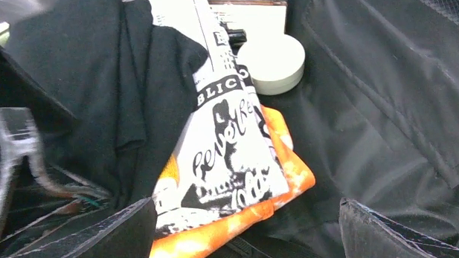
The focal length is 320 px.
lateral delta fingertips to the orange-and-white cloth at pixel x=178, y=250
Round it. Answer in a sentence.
The left/right gap between the gripper fingers and the orange-and-white cloth at pixel x=178, y=250 measures 0.05 meters to the left.

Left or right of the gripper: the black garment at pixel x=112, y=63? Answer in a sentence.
The lateral correction needed for the black garment at pixel x=112, y=63 is to the left.

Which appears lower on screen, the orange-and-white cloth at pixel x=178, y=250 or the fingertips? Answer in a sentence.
The orange-and-white cloth at pixel x=178, y=250 is lower in the picture.

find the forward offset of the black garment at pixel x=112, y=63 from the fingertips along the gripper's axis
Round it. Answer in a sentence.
The remaining forward travel before the fingers are even with the black garment at pixel x=112, y=63 is 0.15 meters.

